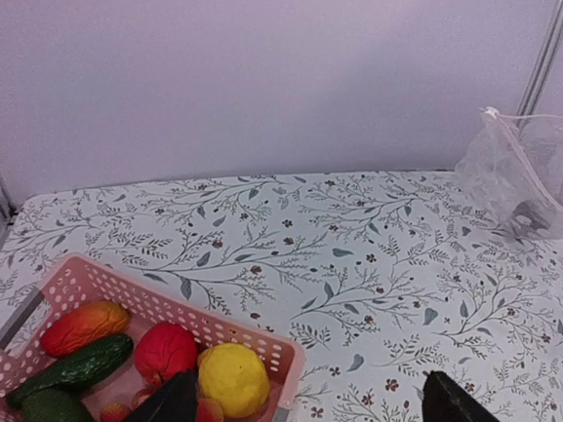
Is it false that the pink basket at column 79, row 281 sits left of the photo's centre? Return JSON. -> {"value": "no"}
Would the green cucumber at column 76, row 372 be on the left or right hand side of a person facing the camera head-on? Return JSON. -> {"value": "right"}
Measuring x from the photo's centre, increasing to the right, is the green cucumber's horizontal error negative or positive? Return JSON. -> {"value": "negative"}
